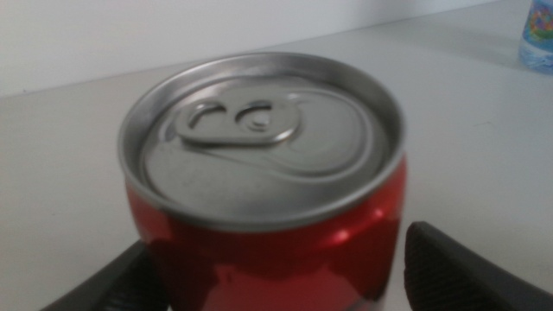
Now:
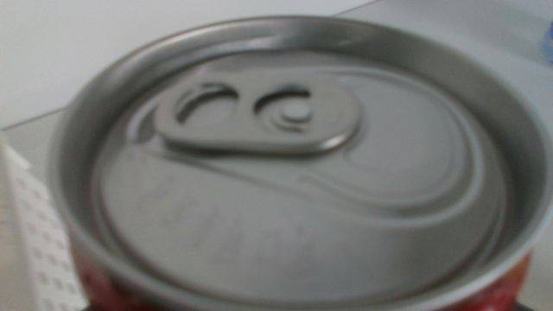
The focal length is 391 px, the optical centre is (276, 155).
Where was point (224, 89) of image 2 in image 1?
moved
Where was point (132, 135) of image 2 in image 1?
moved
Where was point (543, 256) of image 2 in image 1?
[520, 224]
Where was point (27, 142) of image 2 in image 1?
out of view
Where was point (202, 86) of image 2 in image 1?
moved
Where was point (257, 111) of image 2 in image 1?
moved
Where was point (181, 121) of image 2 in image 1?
moved
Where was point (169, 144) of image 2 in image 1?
moved
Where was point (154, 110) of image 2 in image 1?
moved
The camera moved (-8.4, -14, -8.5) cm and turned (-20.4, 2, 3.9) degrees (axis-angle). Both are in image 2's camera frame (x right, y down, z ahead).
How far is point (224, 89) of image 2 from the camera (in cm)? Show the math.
Match in image 1: it moved, so can't triangulate
Depth ~ 15.8 cm
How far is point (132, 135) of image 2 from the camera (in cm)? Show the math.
Match in image 1: it moved, so can't triangulate
Depth ~ 14.4 cm
